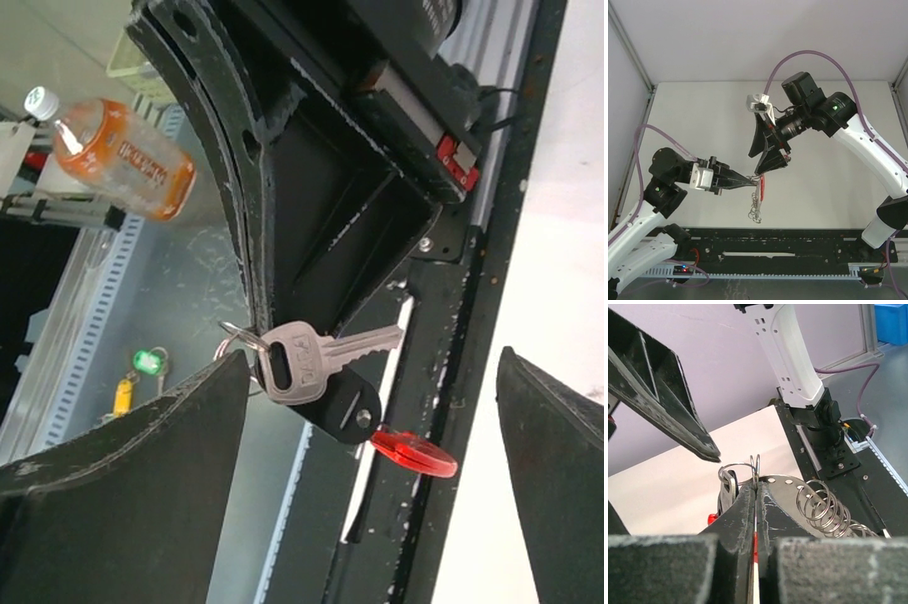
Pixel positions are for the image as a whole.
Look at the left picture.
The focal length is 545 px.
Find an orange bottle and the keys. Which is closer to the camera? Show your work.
Orange bottle: pixel (122, 151), depth: about 60.5 cm
Keys: pixel (307, 356), depth: about 17.3 cm
Depths: 17.3 < 60.5
Closer: keys
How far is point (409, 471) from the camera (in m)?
0.48
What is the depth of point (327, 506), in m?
0.51
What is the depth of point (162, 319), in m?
0.66
